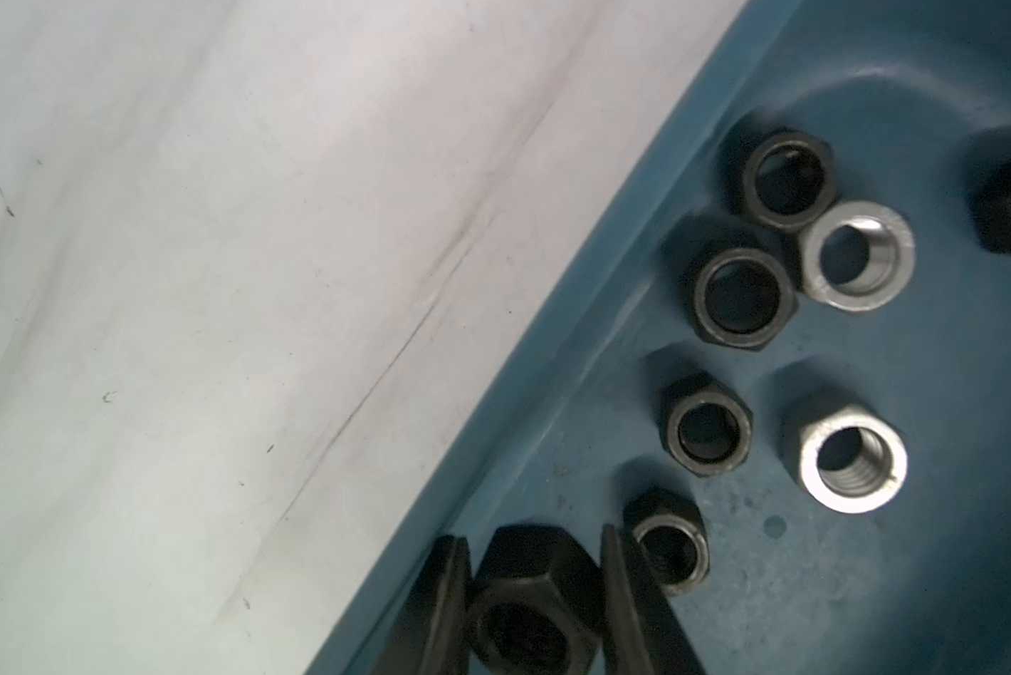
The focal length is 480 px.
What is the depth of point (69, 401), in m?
0.159
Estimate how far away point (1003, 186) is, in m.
0.107
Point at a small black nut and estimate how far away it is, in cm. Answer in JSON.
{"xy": [664, 522], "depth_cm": 12.2}
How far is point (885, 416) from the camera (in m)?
0.121
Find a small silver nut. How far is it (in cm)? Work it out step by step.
Position in the image: (863, 293)
Endpoints: (854, 201), (860, 312)
Size in the image = √((860 - 854)² + (312 - 201)²) = 111 px
Physical size ≈ 2.4 cm
Depth = focal length · physical size / size in the image = 480 · 2.4 / 111 = 10.4 cm
